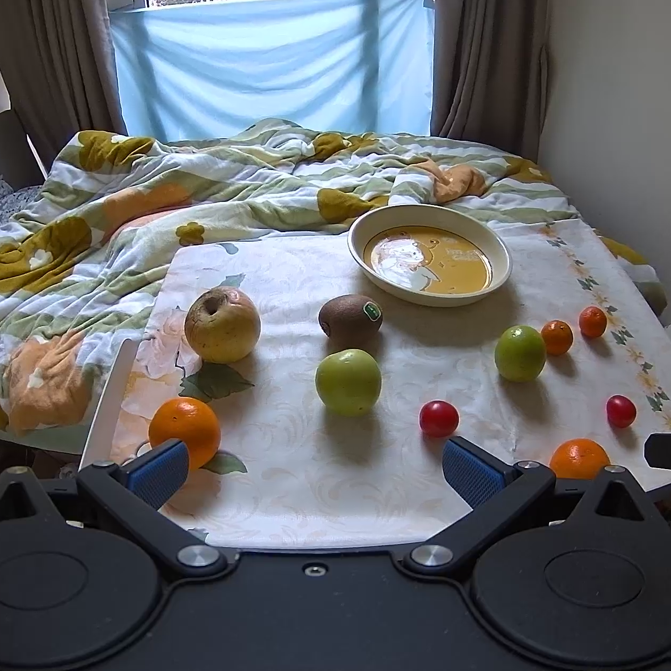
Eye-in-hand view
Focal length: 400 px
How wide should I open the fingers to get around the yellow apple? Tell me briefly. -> About 0.067 m.
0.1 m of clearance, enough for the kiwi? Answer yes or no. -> Yes
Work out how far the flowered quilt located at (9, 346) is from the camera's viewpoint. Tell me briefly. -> 0.664 m.
